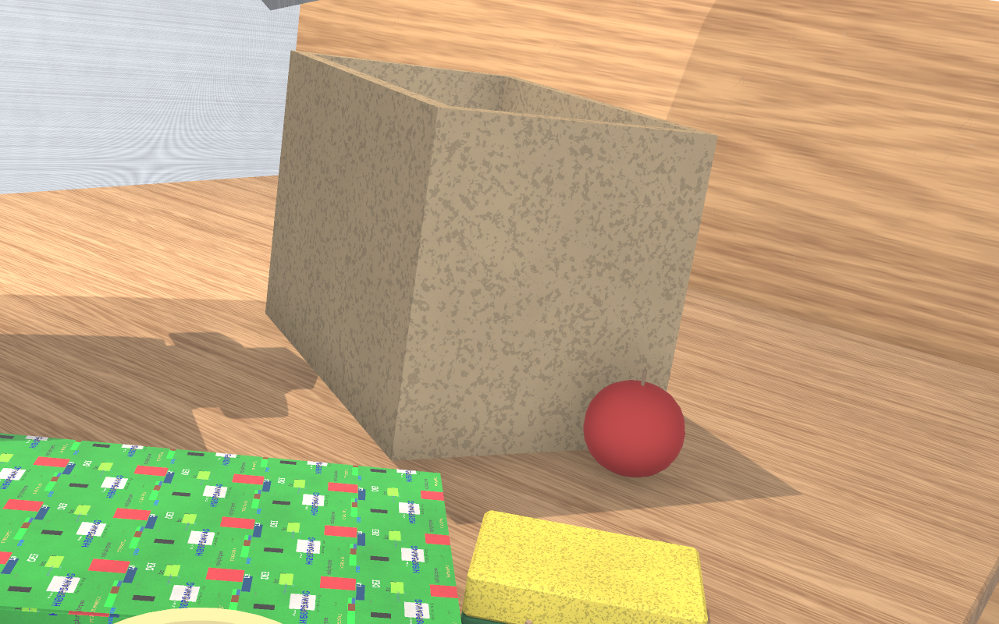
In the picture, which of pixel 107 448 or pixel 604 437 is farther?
pixel 604 437

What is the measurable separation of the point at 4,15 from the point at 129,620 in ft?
11.60

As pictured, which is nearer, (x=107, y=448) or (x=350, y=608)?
(x=350, y=608)

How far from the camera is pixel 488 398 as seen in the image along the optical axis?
72.2 cm

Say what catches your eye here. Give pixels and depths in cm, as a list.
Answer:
- sponge [578, 576]: 53.7 cm

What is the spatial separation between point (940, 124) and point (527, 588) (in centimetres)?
79.9

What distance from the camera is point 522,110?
94.7 cm

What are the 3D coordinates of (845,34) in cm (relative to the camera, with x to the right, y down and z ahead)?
(35.5, -28.4, 115.9)

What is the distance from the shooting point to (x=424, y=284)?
26.65 inches

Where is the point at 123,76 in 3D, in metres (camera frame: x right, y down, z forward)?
(-1.273, -0.800, 3.833)

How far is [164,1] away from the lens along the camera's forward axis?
385.9cm

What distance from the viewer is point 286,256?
35.61 inches

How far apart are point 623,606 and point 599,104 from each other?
43.2 centimetres

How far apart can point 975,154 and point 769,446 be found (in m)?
0.46

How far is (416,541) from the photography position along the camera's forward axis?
56.3cm

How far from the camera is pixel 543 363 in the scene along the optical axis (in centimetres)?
73.3

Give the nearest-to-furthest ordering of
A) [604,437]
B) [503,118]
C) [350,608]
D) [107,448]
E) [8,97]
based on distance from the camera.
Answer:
[350,608] → [107,448] → [503,118] → [604,437] → [8,97]

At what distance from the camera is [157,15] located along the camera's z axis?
3.85 m
